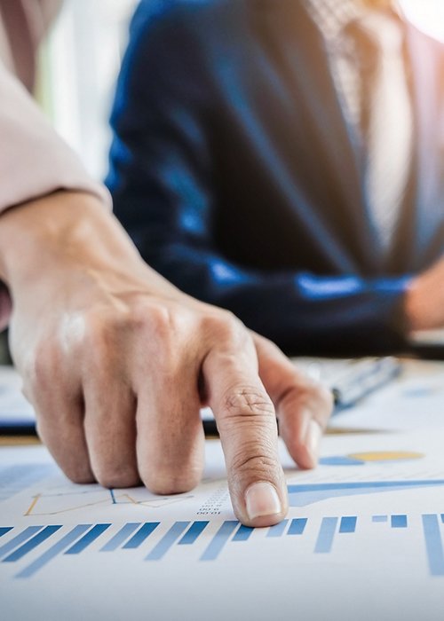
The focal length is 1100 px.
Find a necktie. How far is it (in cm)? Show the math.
Position in the image: (384, 121)
Endpoints: (379, 14), (388, 252)
Span in the image = √((388 − 379)² + (252 − 14)²) = 238 px
Physical span ≈ 30.0 cm
Depth = focal length × physical span ÷ span in the image = 1100 × 30.0 ÷ 238 = 138.7 cm
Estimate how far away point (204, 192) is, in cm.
138.3
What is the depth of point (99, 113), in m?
1.545
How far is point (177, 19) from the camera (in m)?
1.428
